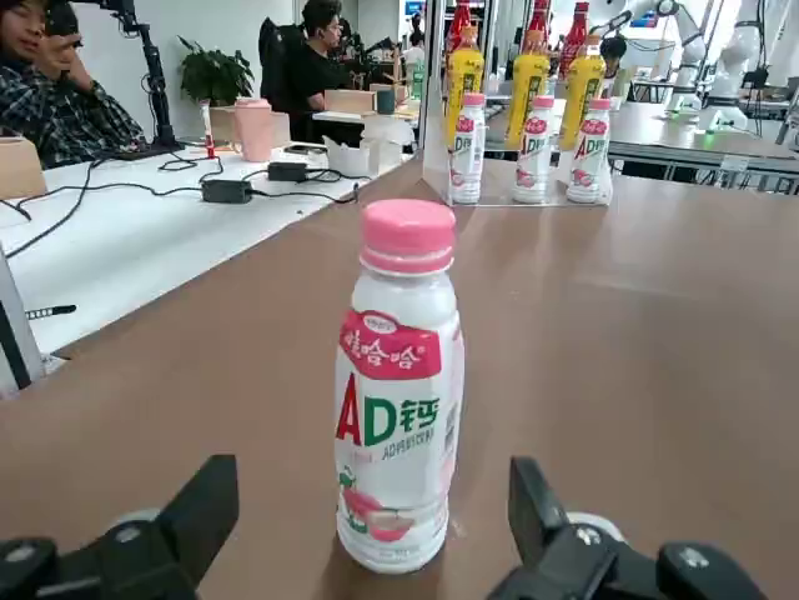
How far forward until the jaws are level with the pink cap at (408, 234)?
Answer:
4.4 centimetres.
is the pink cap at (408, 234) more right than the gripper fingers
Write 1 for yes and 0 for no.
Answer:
1
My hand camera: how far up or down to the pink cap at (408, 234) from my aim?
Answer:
Moving 7.4 centimetres up aligns it.
